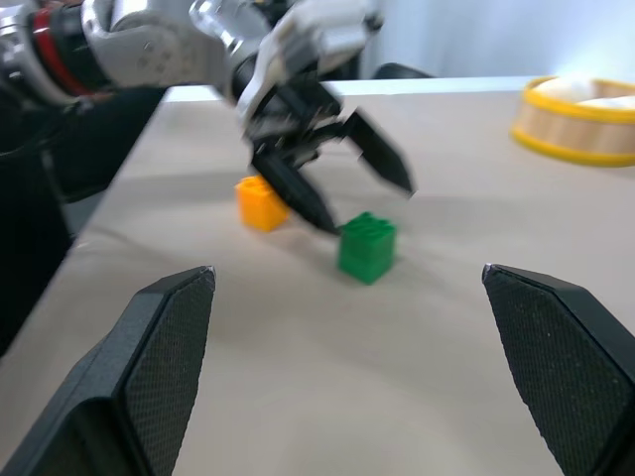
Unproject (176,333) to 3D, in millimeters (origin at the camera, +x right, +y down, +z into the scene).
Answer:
(-26, 18, 75)

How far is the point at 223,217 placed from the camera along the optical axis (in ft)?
1.112

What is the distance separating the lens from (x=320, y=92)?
260 millimetres

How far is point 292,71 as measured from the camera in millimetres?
225

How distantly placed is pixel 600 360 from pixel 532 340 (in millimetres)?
19

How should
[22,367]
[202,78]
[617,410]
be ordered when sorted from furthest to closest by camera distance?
[202,78], [22,367], [617,410]

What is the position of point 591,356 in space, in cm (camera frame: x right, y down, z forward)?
(4.6, 2.0, 6.4)

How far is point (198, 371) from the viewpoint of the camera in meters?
0.087

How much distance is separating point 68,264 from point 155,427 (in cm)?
27.0

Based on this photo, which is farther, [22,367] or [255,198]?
[255,198]

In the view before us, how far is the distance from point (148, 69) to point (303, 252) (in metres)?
0.171

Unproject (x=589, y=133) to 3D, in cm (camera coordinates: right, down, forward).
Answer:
(31.3, -11.9, 43.9)

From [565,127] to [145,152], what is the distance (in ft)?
1.611

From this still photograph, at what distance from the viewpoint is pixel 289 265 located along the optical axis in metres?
0.285

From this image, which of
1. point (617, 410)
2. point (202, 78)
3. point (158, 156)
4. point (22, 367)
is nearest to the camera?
point (617, 410)

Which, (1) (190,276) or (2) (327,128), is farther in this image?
(2) (327,128)

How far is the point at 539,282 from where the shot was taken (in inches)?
3.18

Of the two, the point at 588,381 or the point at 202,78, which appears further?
the point at 202,78

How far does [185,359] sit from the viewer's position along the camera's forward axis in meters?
0.079

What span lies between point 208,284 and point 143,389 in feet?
0.116

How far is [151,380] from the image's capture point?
0.065 metres

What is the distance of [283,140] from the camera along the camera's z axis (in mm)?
262

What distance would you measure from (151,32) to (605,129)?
468 millimetres
